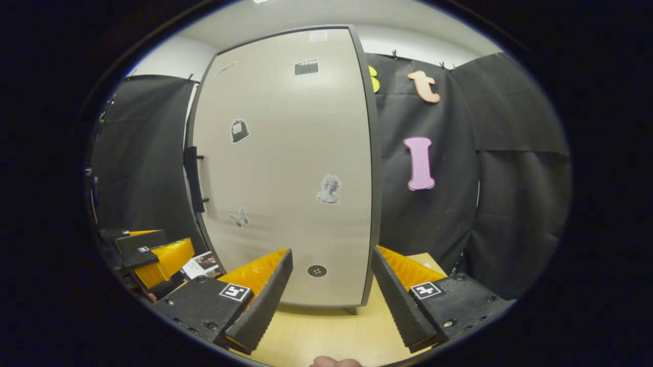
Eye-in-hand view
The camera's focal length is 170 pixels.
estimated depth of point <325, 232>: 28.6 cm
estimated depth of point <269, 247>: 30.3 cm
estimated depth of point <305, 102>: 24.6 cm
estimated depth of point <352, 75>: 23.0 cm
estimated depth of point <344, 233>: 28.3 cm
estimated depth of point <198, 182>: 26.5 cm
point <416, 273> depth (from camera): 9.1 cm
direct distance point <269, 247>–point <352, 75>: 41.3 cm
